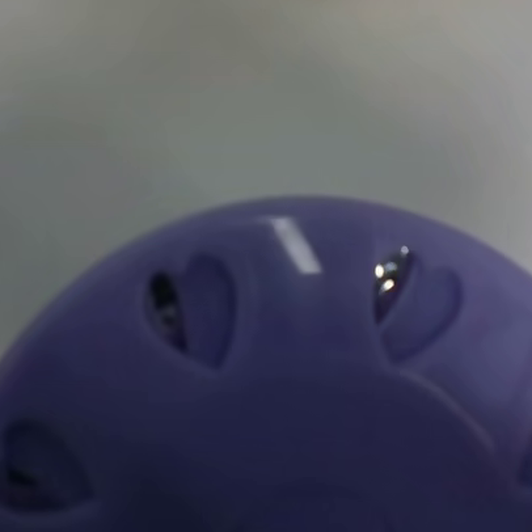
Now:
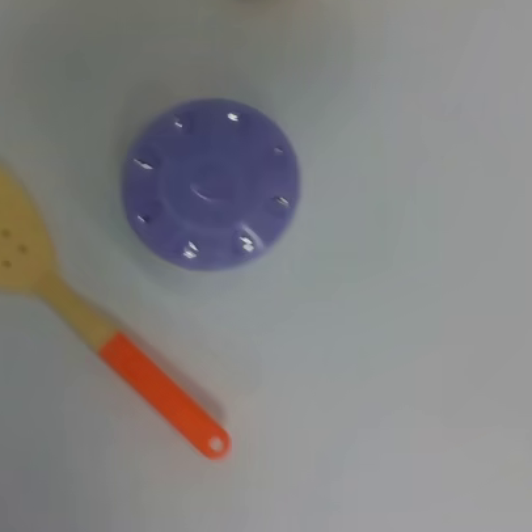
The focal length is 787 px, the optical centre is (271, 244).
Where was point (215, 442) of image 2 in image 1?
out of view
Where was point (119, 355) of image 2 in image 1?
out of view
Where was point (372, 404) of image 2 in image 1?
out of view
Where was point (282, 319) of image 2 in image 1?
out of view
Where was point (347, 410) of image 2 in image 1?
out of view
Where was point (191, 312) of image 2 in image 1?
out of view
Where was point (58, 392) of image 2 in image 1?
out of view
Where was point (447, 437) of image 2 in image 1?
out of view
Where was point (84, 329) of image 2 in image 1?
out of view
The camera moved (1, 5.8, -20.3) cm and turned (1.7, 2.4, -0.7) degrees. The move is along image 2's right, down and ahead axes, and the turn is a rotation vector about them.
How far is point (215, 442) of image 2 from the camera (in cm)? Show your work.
Match in image 1: out of view, so can't triangulate
Estimated depth: about 34.3 cm
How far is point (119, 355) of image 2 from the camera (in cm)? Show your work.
Match in image 1: out of view, so can't triangulate
Estimated depth: about 34.7 cm
